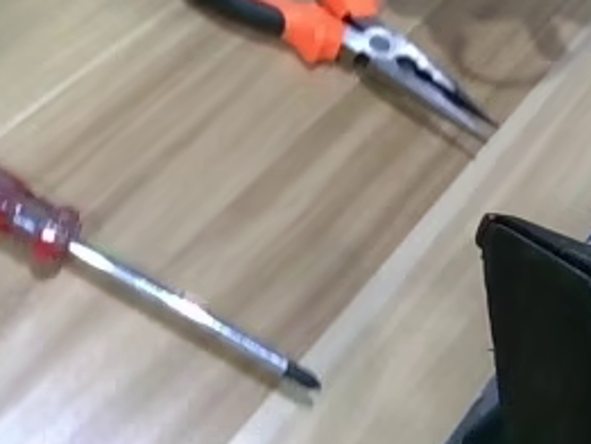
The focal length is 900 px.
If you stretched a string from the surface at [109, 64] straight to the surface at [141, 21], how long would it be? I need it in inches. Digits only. 1
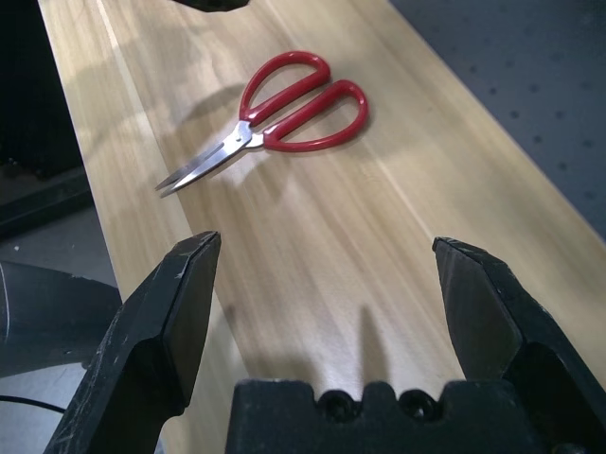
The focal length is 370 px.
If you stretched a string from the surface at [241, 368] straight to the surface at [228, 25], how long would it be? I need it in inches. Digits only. 11
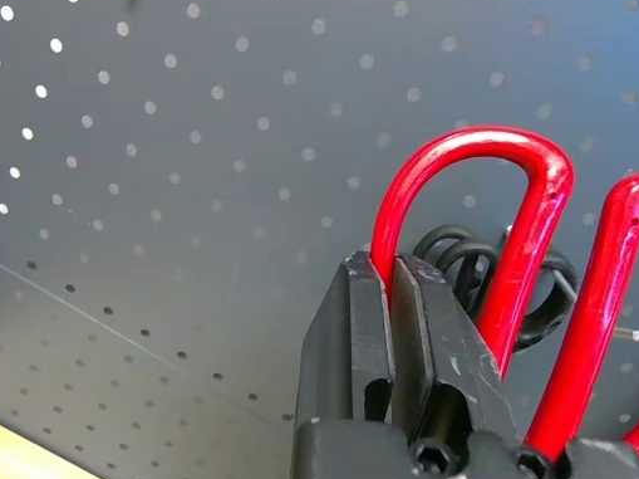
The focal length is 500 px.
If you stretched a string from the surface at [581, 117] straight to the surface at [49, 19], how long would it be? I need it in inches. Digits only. 9
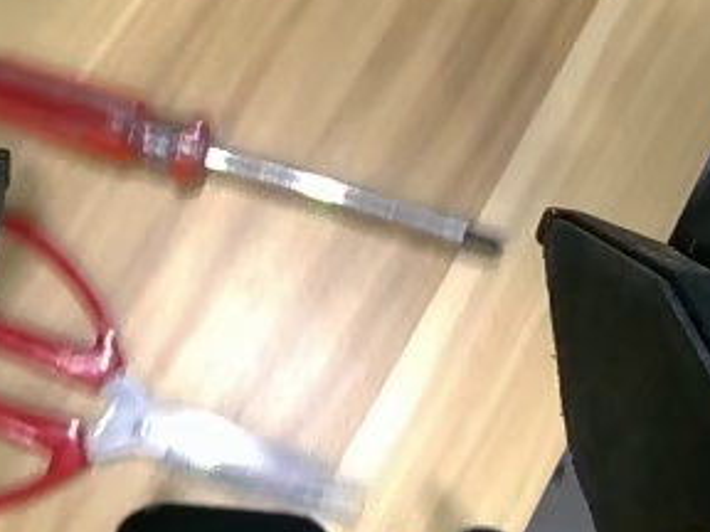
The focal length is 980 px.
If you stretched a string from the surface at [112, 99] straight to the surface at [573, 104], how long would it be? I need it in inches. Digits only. 6
